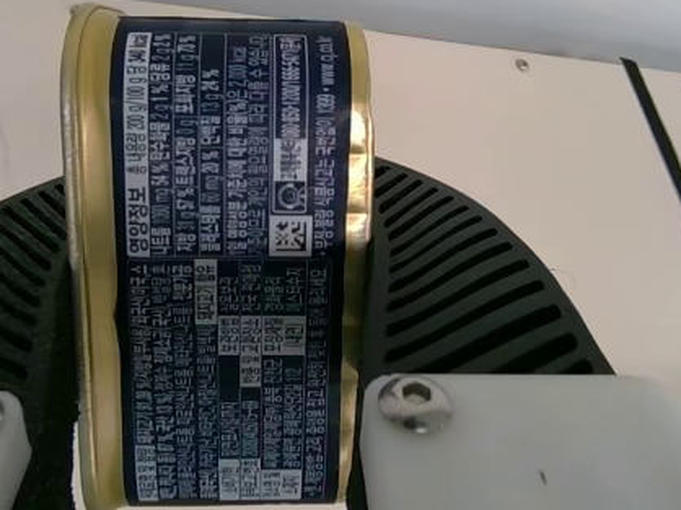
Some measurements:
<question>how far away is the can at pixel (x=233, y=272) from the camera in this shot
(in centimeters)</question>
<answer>10.1cm</answer>
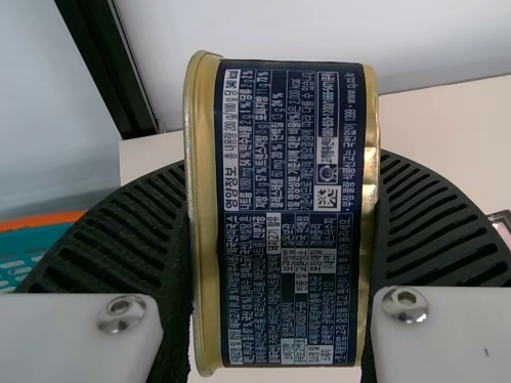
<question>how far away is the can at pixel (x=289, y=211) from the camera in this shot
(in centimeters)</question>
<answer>10.0cm</answer>
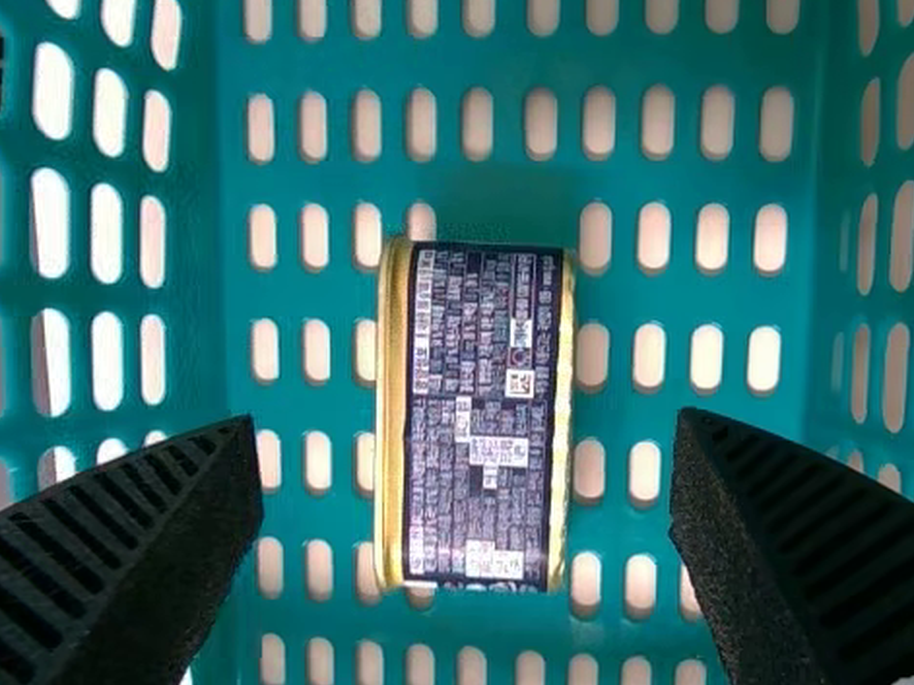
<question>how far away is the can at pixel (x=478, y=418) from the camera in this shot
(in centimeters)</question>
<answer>19.8cm</answer>
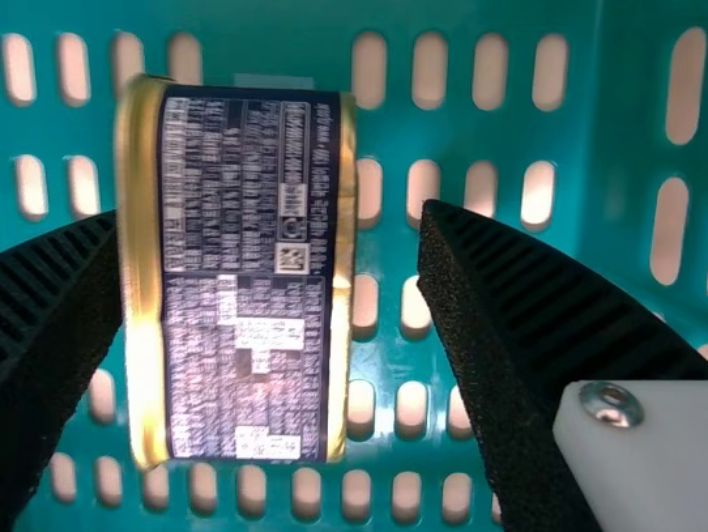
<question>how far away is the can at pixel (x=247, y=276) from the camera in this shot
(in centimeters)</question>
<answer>11.4cm</answer>
